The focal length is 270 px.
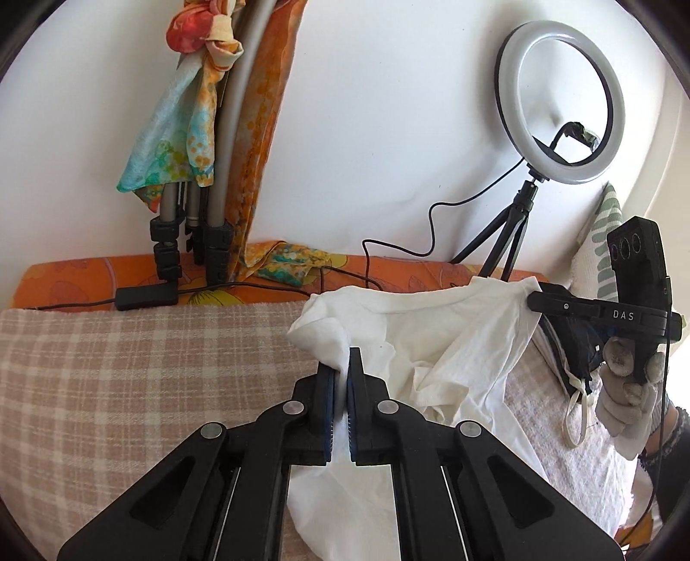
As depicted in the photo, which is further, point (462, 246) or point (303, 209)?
point (462, 246)

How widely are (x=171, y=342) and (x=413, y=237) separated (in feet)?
1.119

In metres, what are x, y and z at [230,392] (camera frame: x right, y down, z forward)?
(-0.084, 0.082, 0.180)

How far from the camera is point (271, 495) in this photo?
44mm

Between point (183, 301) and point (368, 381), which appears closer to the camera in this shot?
point (368, 381)

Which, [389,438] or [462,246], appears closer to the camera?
[389,438]

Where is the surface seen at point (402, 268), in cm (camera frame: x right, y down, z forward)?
(9.2, -2.6, 38.3)

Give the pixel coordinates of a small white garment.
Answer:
(453, 345)

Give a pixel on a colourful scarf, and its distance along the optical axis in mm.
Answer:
(186, 108), 123 mm

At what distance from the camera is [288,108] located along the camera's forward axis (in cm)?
20.2

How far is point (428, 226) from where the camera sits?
375 millimetres

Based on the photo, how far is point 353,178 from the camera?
0.926ft

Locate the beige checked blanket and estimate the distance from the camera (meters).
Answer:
[130,367], 0.159 meters

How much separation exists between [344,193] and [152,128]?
0.218m

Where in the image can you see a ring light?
(561, 104)

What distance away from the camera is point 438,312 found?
0.183 m

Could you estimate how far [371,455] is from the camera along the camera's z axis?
0.064 metres

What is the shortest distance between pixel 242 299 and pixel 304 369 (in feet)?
0.314

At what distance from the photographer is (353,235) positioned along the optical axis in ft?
1.127

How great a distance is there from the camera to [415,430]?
6.6 centimetres

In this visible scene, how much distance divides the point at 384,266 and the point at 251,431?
1.074 ft
